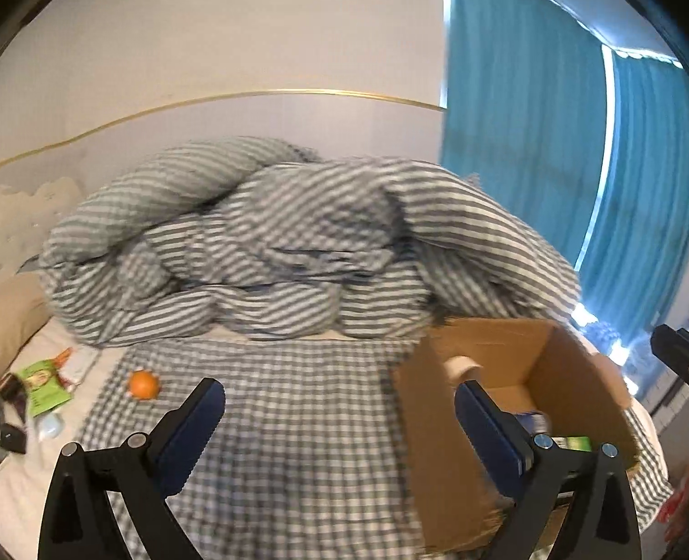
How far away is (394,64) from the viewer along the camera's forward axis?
1.020 m

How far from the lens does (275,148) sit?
0.543 m

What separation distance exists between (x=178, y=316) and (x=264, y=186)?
297 mm

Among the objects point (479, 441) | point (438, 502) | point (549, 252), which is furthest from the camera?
point (549, 252)

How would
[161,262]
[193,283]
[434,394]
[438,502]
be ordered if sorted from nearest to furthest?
[438,502], [434,394], [161,262], [193,283]

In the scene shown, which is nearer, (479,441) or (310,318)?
(479,441)

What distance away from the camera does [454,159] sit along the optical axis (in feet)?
4.344

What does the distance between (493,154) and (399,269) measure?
4.235 ft

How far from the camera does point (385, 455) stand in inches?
13.01

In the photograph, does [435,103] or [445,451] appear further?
[435,103]

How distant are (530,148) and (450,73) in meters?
0.681

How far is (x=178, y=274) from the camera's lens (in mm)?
515

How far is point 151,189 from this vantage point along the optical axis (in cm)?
38.2

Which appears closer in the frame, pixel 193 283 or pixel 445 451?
pixel 445 451

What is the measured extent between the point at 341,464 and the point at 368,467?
0.037m

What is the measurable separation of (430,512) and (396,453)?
5.09 inches

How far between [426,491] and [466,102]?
160.0cm

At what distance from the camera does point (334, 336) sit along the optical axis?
1.821 feet

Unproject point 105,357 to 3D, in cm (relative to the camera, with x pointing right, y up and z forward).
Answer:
(-51.6, -15.5, 42.4)

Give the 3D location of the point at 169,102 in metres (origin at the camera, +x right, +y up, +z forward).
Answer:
(-0.828, 0.881, 0.953)

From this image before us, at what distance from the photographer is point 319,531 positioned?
0.229 meters

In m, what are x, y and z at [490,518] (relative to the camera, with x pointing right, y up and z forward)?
(0.118, -0.183, 0.136)

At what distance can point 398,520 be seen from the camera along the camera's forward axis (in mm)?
243
